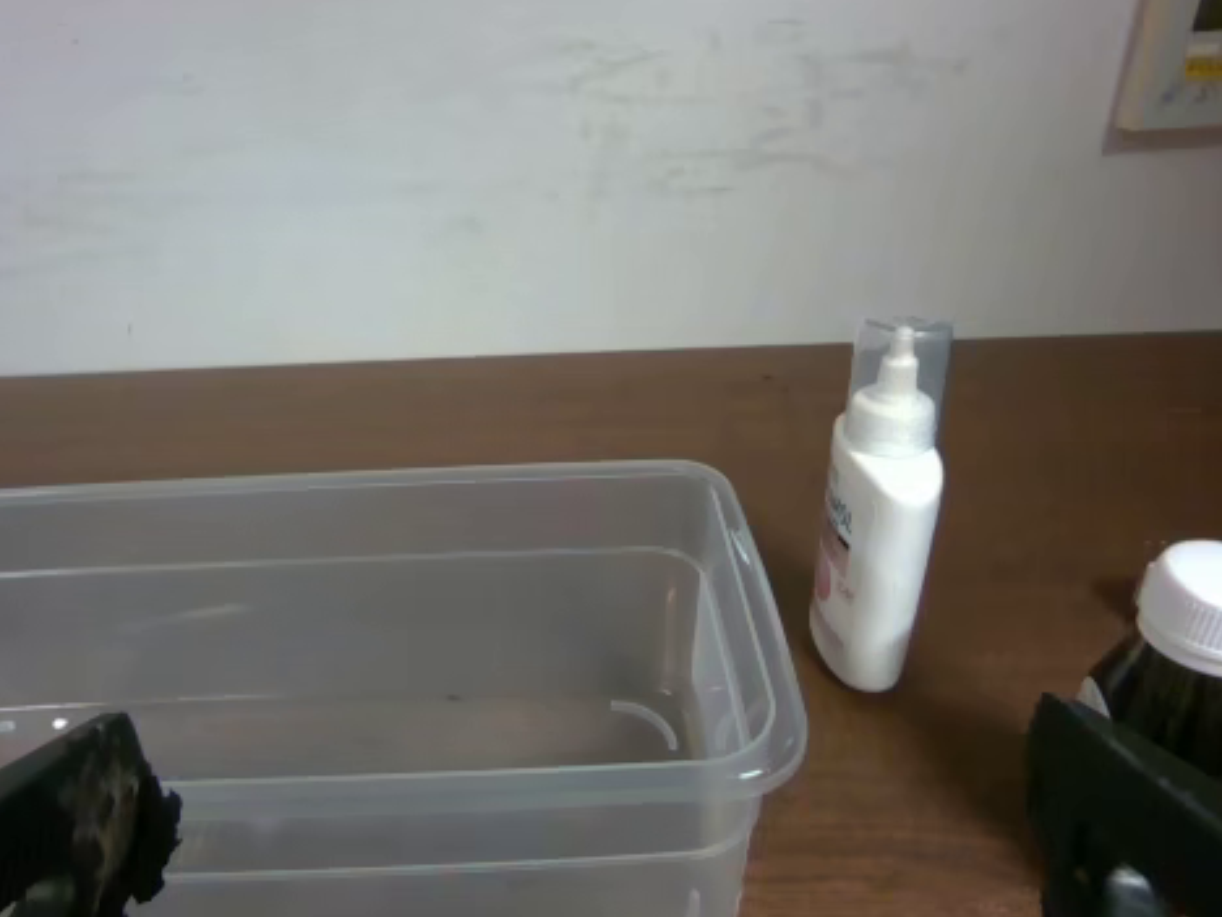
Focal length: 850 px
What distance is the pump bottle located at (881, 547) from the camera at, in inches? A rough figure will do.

11 inches.

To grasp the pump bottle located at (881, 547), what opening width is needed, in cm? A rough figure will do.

4 centimeters.

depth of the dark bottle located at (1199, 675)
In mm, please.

204 millimeters.

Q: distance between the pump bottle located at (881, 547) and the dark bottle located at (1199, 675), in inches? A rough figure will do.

4 inches.

